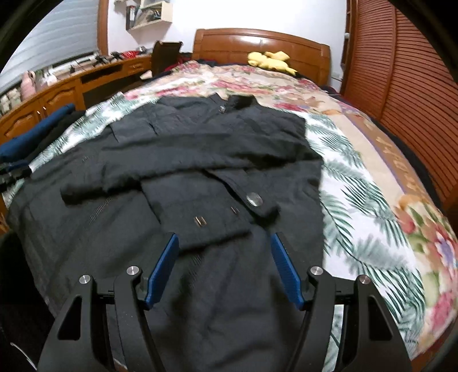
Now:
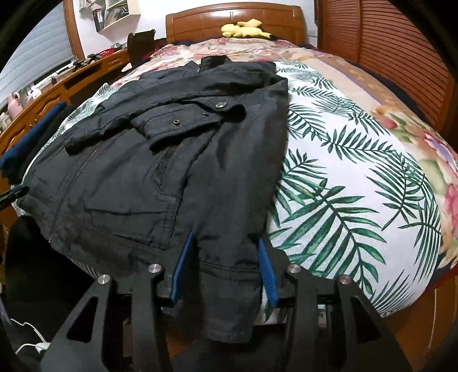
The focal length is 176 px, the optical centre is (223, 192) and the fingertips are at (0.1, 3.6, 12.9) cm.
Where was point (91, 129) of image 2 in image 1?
[93, 179]
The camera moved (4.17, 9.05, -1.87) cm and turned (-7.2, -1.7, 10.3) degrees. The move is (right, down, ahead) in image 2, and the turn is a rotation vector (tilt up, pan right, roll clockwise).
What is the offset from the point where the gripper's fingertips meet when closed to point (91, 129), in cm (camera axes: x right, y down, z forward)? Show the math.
Same point in image 1: (93, 179)
Lens distortion: too large to triangulate
Depth ≈ 20.9 cm
Right of the camera ≈ -21.3 cm
Down from the camera ≈ -10.0 cm
From the fingertips = (right, down, depth) - fingertips = (-21.3, -10.0, 20.9) - (0.1, 3.6, 12.9) = (-21.4, -13.6, 8.0) cm
Between the fingers? no
